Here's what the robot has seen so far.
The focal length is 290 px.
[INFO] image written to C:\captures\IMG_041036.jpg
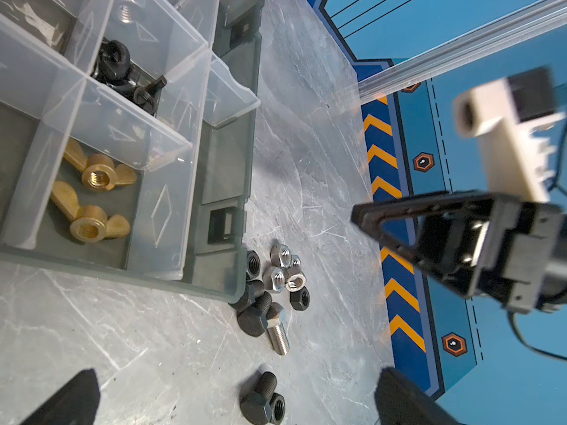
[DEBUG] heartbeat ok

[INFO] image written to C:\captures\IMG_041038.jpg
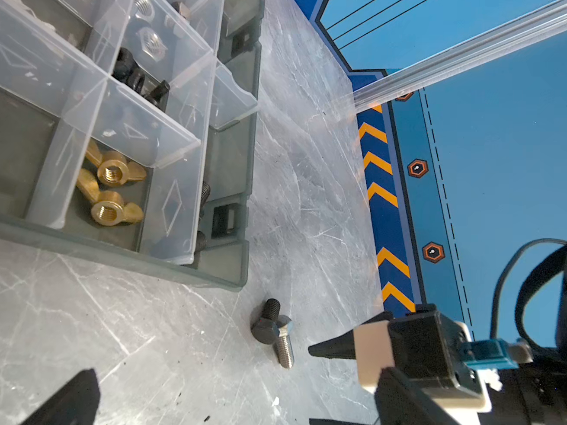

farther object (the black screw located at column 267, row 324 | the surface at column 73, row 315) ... The black screw located at column 267, row 324
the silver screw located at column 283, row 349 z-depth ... 305 mm
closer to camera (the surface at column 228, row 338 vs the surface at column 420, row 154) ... The surface at column 228, row 338
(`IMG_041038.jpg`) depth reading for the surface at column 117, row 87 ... 136 mm
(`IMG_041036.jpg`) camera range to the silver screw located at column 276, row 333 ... 285 mm
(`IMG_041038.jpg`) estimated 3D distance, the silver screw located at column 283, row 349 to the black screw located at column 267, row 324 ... 47 mm
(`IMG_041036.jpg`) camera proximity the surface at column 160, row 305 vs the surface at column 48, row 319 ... The surface at column 48, row 319
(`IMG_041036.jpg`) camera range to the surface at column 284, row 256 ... 334 mm
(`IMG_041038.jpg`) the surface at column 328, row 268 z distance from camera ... 473 mm
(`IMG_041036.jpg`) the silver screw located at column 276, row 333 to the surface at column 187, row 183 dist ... 185 mm
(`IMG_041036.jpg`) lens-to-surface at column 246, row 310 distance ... 258 mm
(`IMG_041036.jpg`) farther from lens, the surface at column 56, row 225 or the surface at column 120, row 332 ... The surface at column 120, row 332
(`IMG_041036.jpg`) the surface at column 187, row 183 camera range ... 159 mm
